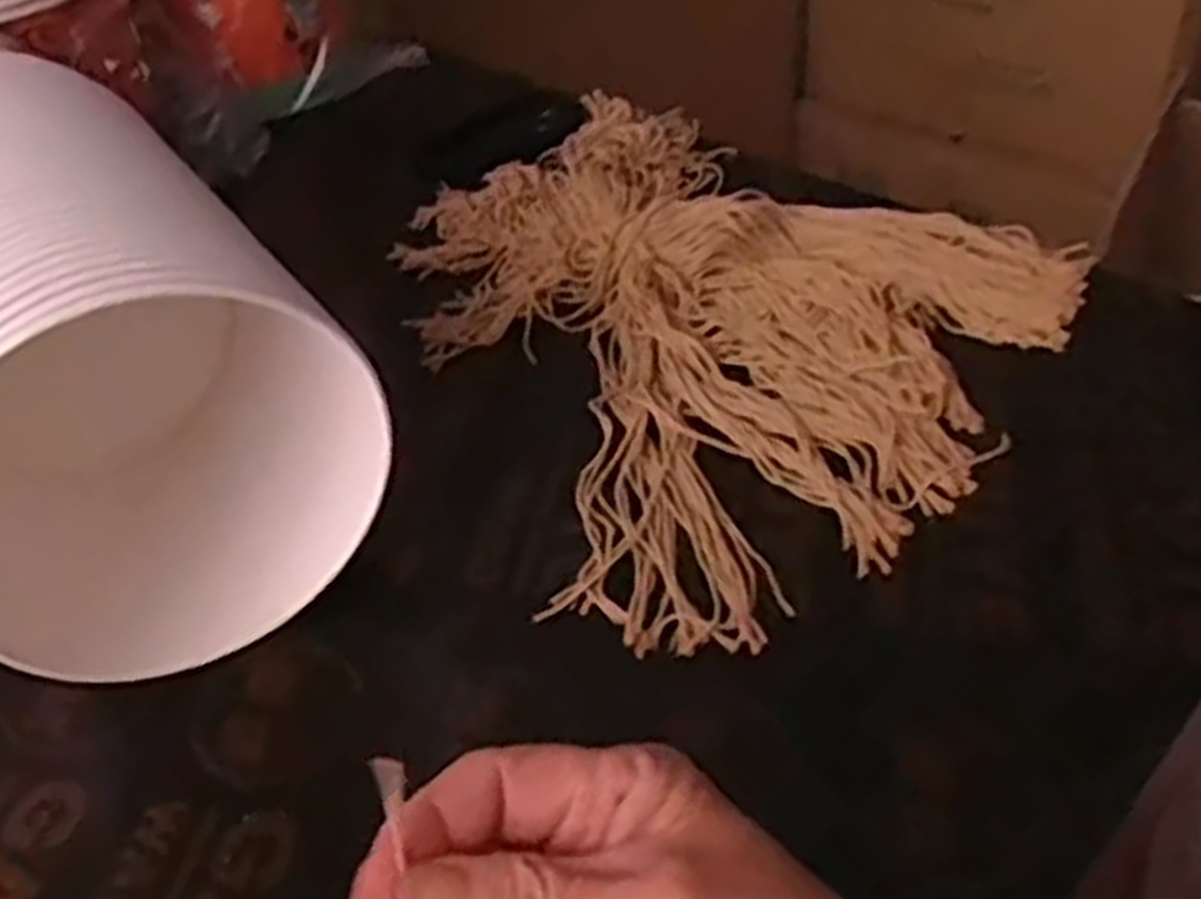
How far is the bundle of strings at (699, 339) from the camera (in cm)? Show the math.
Edges: (392, 251), (1002, 451)
Real size ~ 32.3 cm
Size in the image = sqrt((1002 - 392)**2 + (451 - 251)**2) = 642 px
Focal length ~ 1150 px
Distance = focal length * real size / size in the image = 1150 * 32.3 / 642 = 57.9 cm
